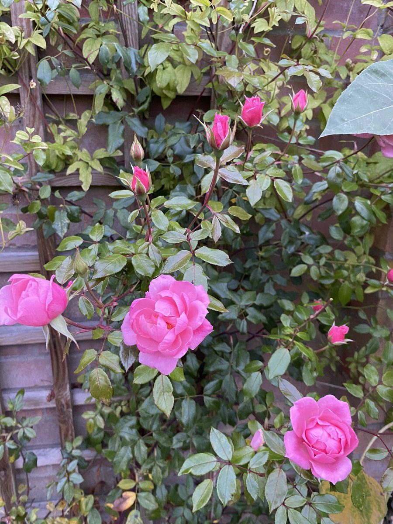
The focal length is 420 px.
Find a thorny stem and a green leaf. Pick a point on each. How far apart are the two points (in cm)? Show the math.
Thorny stem: pixel (207, 194), depth ≈ 47.7 cm
Green leaf: pixel (275, 489), depth ≈ 45.2 cm
Gap in the image plane ≈ 32.9 cm
Depth gap = 47.7 - 45.2 = 2.5 cm
Distance = √(gap in the image plane² + depth gap²) = √(32.9² + 2.5²) = 33.0 cm
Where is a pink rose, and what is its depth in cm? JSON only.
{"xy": [167, 322], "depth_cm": 38.8}
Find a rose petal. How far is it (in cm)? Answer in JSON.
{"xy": [332, 469], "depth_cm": 42.1}
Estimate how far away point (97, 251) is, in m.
0.536
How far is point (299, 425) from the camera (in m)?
0.437
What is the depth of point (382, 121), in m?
0.265
